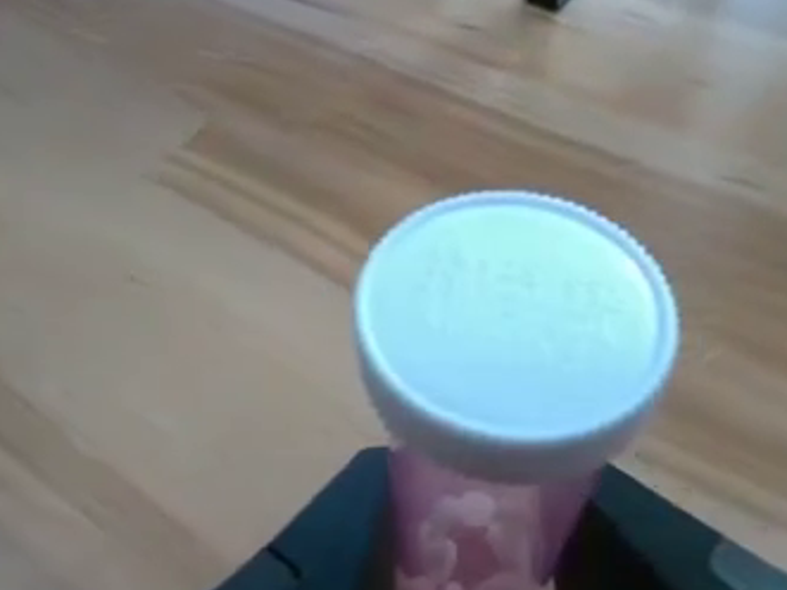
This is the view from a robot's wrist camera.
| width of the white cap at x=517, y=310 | 2.6 cm |
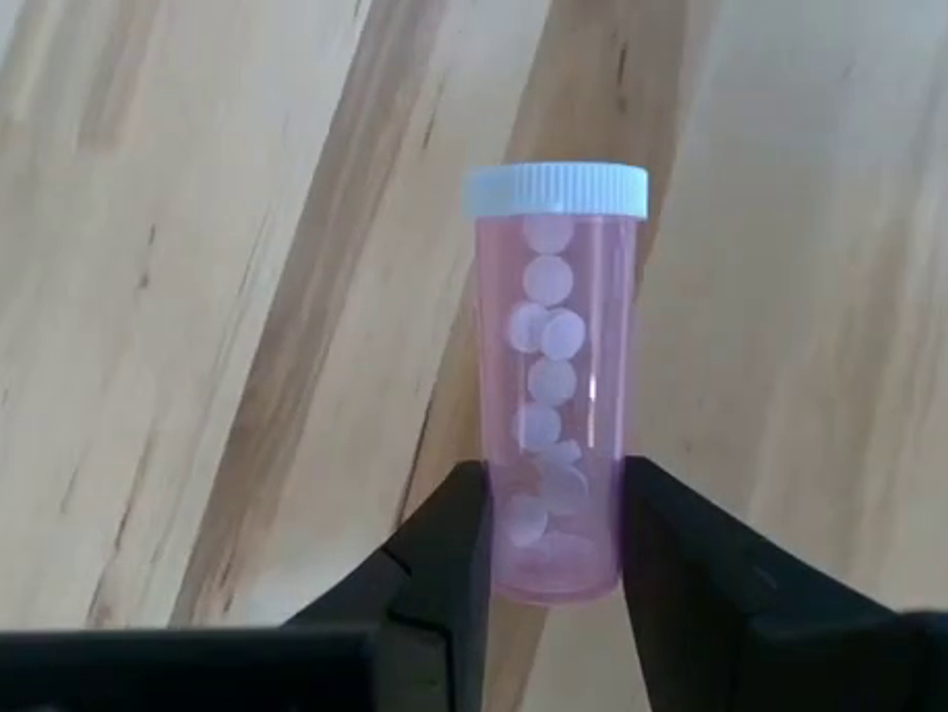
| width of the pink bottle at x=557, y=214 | 2.4 cm |
